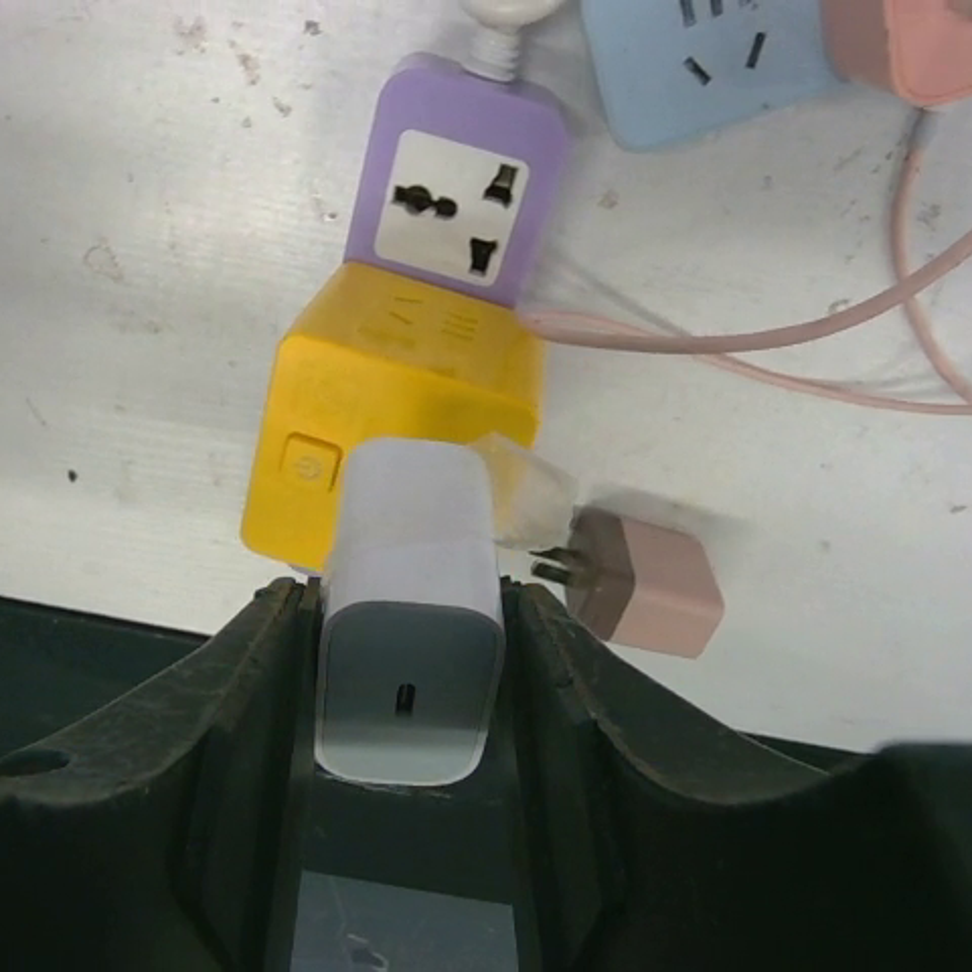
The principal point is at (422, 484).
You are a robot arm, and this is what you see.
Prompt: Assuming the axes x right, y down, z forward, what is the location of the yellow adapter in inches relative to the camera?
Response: [-0.1, -1.1, 7.4]

